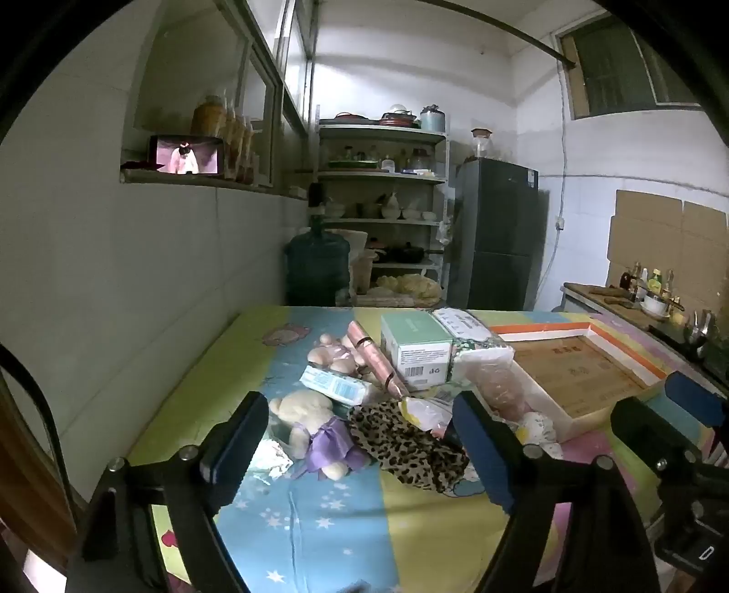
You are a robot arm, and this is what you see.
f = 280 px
Which is closest to the camera between the spot at (x=381, y=527) and the bear near (x=305, y=421)?
[1] the bear near (x=305, y=421) [2] the spot at (x=381, y=527)
2
Which is closest to the camera between the spot at (x=203, y=247) and the spot at (x=292, y=130)?
[1] the spot at (x=203, y=247) [2] the spot at (x=292, y=130)
1
Which is closest to the camera between the spot at (x=303, y=492) and the spot at (x=289, y=163)?
[1] the spot at (x=289, y=163) [2] the spot at (x=303, y=492)
2
Which is closest to the camera between the spot at (x=475, y=178) and the spot at (x=149, y=439)?
[1] the spot at (x=475, y=178) [2] the spot at (x=149, y=439)
2
Work out how far the bear near (x=305, y=421) is from the spot at (x=292, y=130).
[1] 205 centimetres [2] 423 centimetres
1
